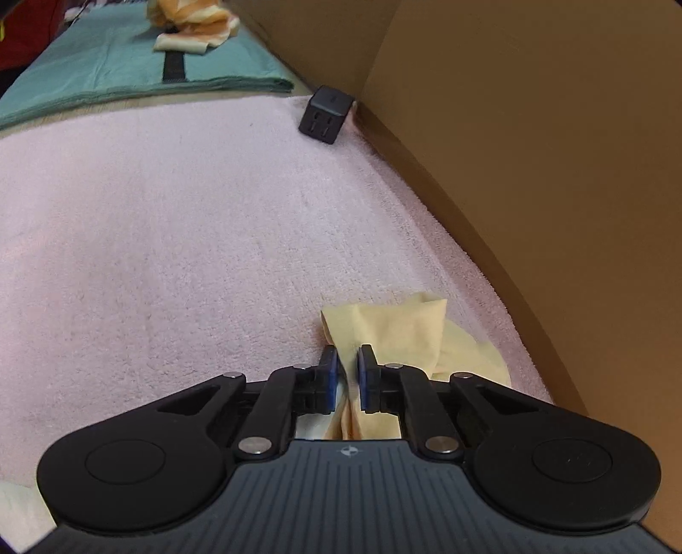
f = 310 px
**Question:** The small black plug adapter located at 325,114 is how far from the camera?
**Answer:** Roughly 27.6 cm

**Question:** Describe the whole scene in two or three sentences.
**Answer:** A dark gripper reaches in from the bottom of the view towards some pale yellow fabric on a light pinkish surface. A brown wall runs along the right side, with a small black cube near its base. In the upper left there is a teal cloth with a crumpled orange and cream cloth on top.

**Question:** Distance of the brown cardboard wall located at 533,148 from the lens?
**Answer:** Roughly 18.4 cm

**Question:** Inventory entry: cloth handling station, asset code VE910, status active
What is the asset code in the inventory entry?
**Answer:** The asset code is VE910.

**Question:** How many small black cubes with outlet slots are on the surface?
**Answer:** There is one.

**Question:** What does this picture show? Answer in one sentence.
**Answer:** A black gripper is at a piece of pale yellow cloth on a pale pinkish surface beside a brown wall.

